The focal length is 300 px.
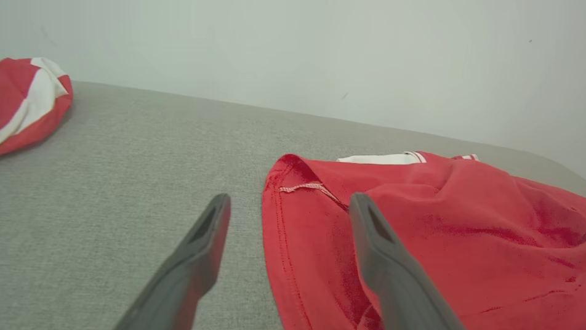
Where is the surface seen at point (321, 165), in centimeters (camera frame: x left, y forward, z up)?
(-2.7, 29.0, -0.1)

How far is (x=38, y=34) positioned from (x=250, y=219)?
0.60 m

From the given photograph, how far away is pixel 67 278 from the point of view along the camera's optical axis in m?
0.17

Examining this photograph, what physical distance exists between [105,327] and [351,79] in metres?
0.62

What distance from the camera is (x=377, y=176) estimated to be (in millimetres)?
294

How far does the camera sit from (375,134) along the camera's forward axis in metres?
0.46

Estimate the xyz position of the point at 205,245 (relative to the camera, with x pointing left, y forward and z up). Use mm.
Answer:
(25, 84, -23)

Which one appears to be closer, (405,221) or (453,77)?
(405,221)

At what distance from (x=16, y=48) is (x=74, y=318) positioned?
63.6cm

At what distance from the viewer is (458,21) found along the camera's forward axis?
63.4cm

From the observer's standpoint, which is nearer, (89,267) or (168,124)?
(89,267)

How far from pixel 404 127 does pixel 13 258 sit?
2.388ft

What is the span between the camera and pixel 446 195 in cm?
24.2

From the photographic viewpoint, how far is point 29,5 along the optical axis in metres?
0.52

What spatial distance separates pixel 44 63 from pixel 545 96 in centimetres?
99.3

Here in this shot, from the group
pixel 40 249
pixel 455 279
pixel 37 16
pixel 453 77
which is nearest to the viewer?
pixel 40 249

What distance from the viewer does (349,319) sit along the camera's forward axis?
178 millimetres

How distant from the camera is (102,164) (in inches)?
10.17

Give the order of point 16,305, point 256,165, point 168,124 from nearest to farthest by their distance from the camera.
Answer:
point 16,305 < point 256,165 < point 168,124

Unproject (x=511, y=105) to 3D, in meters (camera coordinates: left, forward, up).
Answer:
(-0.533, 0.739, 0.145)

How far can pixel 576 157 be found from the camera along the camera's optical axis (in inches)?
33.22

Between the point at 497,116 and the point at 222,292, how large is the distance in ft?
2.67

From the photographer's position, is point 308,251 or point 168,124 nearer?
point 308,251
